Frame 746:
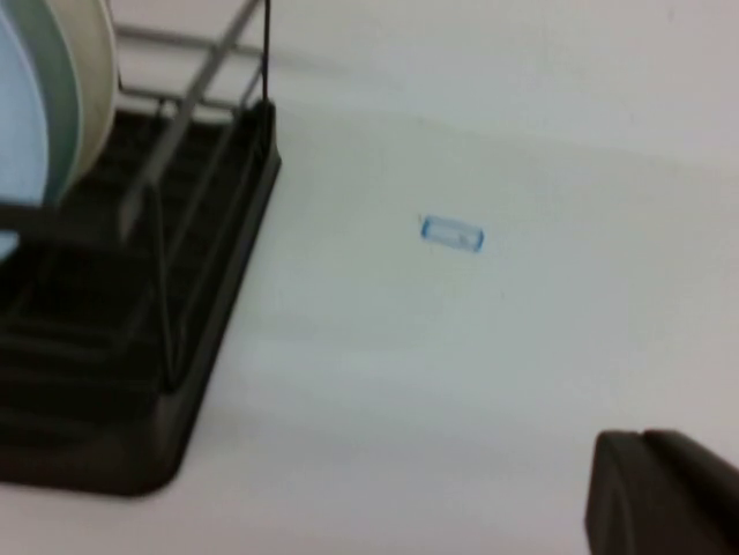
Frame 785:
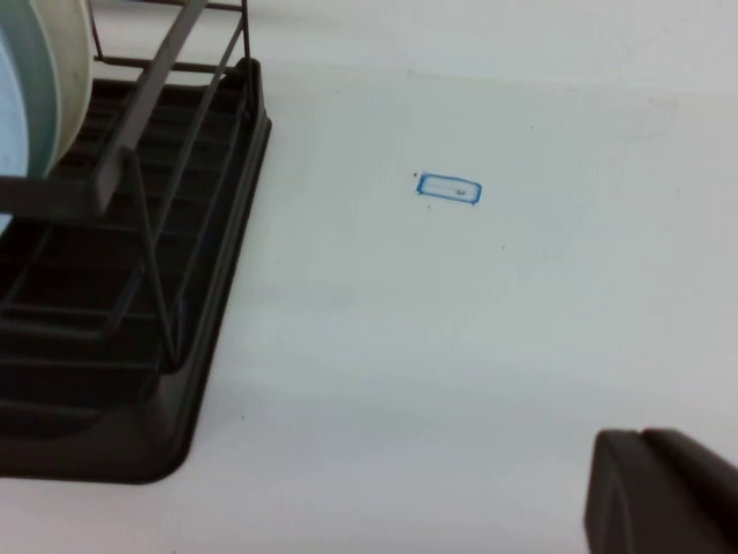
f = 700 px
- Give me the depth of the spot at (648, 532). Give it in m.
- 0.084 m
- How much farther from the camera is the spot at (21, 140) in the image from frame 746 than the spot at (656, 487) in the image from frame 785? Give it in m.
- 0.174 m
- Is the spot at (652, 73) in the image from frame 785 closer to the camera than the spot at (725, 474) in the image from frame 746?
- Nope
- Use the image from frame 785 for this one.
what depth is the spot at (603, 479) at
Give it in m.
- 0.109 m
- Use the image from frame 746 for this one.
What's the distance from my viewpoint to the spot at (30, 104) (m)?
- 0.261 m
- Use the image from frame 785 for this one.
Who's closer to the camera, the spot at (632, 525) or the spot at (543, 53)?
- The spot at (632, 525)
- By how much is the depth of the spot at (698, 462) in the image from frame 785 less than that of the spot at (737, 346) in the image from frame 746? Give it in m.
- 0.278 m
